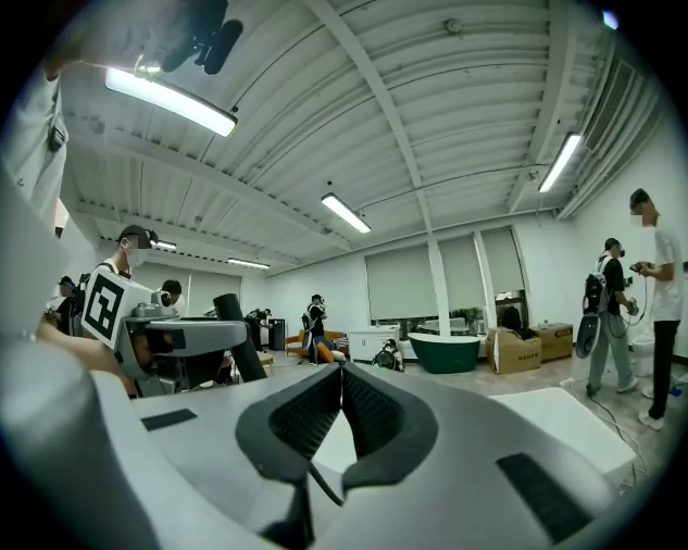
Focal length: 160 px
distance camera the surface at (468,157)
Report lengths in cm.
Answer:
approximately 148 centimetres
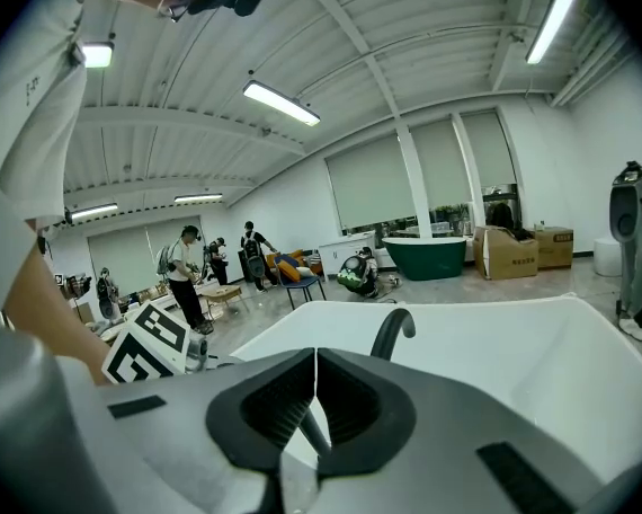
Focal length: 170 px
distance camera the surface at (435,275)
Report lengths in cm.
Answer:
approximately 217 centimetres
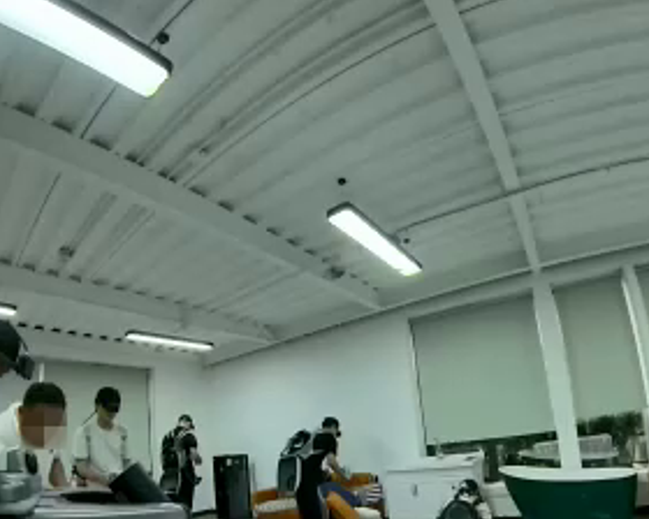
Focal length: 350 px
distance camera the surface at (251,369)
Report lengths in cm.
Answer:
approximately 533 centimetres
